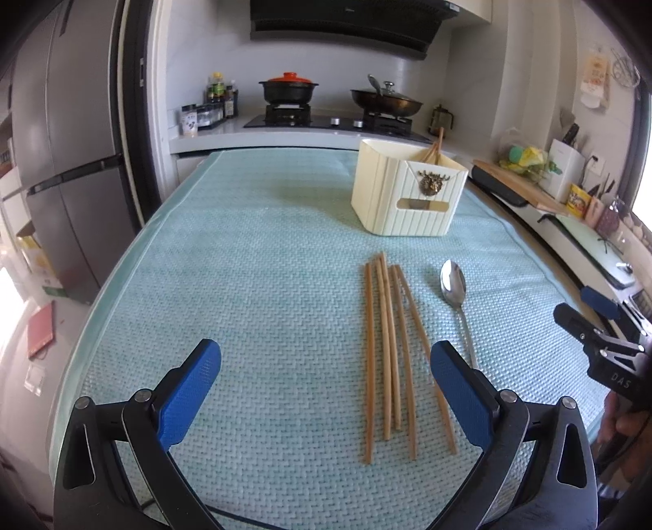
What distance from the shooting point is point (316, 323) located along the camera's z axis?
0.245 meters

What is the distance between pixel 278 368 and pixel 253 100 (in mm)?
1298

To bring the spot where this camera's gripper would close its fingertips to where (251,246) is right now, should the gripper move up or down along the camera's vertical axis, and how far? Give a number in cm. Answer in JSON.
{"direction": "up", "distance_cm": 6.7}

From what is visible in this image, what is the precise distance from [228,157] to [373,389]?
68.5cm

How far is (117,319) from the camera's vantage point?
0.210 meters

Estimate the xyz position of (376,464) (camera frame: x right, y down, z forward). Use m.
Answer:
(0.039, 0.144, 0.142)

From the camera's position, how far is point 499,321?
261 millimetres

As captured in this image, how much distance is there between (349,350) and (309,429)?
83 millimetres

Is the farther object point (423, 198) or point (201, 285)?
point (423, 198)

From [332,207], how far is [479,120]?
3.237 feet

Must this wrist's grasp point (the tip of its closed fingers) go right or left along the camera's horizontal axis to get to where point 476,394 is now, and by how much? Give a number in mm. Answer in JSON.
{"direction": "right", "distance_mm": 52}

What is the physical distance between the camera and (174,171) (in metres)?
0.704

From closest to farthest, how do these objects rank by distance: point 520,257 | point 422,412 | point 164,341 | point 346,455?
point 346,455 → point 422,412 → point 164,341 → point 520,257

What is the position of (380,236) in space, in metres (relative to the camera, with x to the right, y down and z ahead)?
(0.088, -0.052, 0.381)

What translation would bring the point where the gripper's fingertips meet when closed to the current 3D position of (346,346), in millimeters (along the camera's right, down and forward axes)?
(21, 37, 96)

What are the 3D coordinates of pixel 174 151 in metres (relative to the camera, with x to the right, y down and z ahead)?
(-0.498, -0.395, 0.662)

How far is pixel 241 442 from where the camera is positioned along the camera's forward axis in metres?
0.148

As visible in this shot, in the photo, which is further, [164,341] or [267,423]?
[164,341]

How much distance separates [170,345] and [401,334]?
22.8 cm

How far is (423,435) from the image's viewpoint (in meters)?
0.159

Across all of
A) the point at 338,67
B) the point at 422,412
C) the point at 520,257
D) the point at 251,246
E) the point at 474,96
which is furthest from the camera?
the point at 338,67

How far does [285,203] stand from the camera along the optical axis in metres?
0.432

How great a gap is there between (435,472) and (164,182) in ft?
3.045

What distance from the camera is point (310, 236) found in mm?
360

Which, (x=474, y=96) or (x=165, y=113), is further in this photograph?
(x=474, y=96)

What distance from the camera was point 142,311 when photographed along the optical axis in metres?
0.226

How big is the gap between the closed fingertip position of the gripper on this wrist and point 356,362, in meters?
0.100
